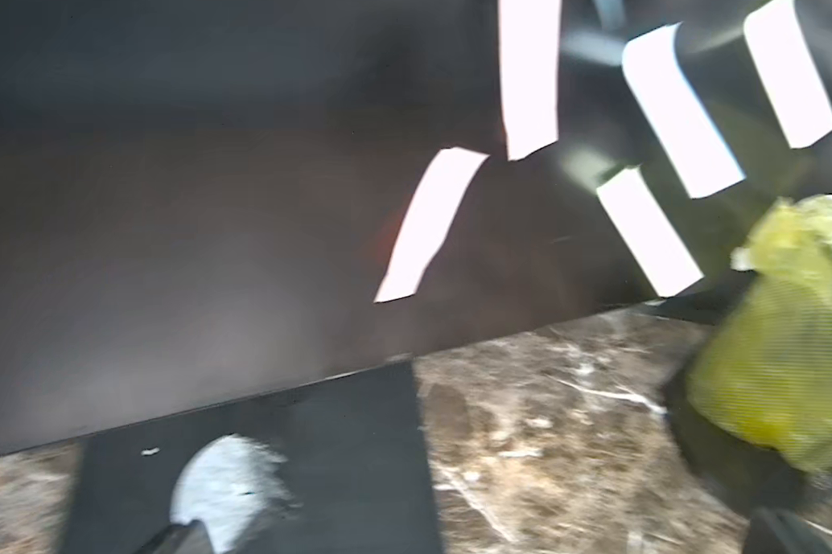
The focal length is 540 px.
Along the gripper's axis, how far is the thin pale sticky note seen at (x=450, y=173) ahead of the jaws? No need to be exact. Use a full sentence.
Ignoring sideways offset, the thin pale sticky note seen at (x=450, y=173) is ahead of the fingertips along the gripper's axis by 0.16 metres.
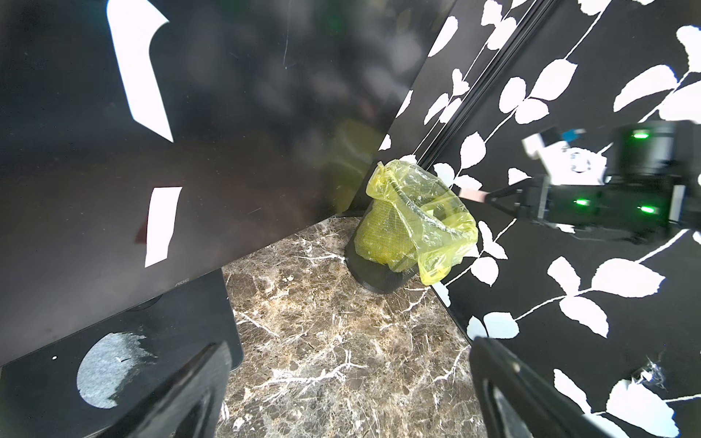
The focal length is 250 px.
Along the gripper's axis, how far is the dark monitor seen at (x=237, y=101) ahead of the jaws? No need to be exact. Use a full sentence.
Ignoring sideways offset, the dark monitor seen at (x=237, y=101) is ahead of the fingertips along the gripper's axis by 0.14 metres.
